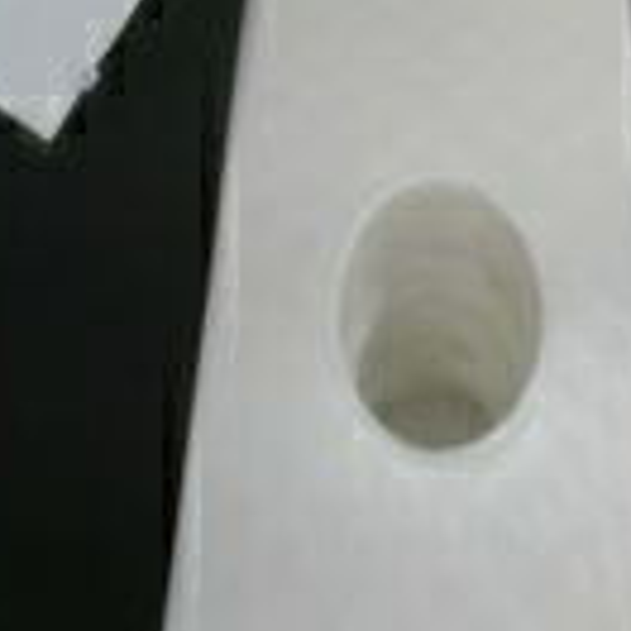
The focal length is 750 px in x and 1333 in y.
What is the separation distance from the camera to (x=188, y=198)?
151mm

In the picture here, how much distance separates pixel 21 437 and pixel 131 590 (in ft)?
0.094

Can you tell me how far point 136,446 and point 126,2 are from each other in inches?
2.81

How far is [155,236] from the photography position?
0.149m

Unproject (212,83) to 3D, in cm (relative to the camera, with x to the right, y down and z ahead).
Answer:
(-2.1, -2.7, 16.4)

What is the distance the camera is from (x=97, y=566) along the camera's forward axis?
0.401ft

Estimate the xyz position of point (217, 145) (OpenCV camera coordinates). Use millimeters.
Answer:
(-19, -19, 156)

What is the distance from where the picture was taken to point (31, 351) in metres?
0.142

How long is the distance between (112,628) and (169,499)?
0.014m

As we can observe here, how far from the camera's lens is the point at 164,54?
16.9 centimetres

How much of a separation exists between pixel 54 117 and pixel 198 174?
0.034 metres

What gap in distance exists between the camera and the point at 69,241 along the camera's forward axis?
5.96 inches

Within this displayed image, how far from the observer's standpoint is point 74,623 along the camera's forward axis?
4.68 inches

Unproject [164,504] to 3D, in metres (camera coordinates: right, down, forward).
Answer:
(-0.024, 0.017, 0.125)

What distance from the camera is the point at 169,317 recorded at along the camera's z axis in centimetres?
14.0

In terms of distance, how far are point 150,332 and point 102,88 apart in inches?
1.68

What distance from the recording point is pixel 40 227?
0.154 meters
